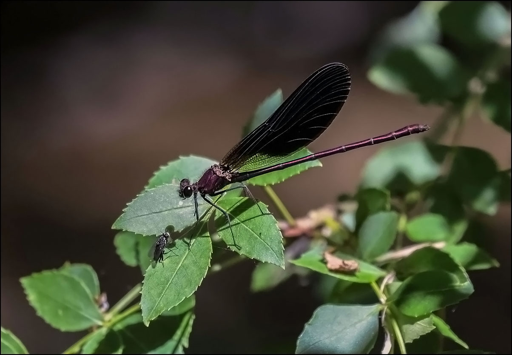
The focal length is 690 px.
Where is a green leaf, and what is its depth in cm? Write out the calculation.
Location: (160, 211)
Opposite edges: (114, 222), (207, 203)
Span in pixels = √((207 − 114)² + (222 − 203)²) = 95 px
Actual span ≈ 1.8 cm
Depth = focal length × actual span / span in pixels = 690 × 1.8 / 95 = 13.1 cm
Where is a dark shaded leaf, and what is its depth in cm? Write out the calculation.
Location: (340, 330)
Opposite edges: (297, 341), (378, 320)
Span in pixels = √((378 − 297)² + (341 − 320)²) = 84 px
Actual span ≈ 1.6 cm
Depth = focal length × actual span / span in pixels = 690 × 1.6 / 84 = 13.1 cm
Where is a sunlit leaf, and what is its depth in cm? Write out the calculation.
Location: (176, 276)
Opposite edges: (142, 316), (209, 236)
Span in pixels = √((209 − 142)² + (316 − 236)²) = 104 px
Actual span ≈ 1.8 cm
Depth = focal length × actual span / span in pixels = 690 × 1.8 / 104 = 11.9 cm
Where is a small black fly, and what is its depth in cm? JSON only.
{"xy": [160, 247], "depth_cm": 12.9}
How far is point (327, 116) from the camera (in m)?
0.162
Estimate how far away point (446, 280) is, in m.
0.132
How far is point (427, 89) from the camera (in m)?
0.179
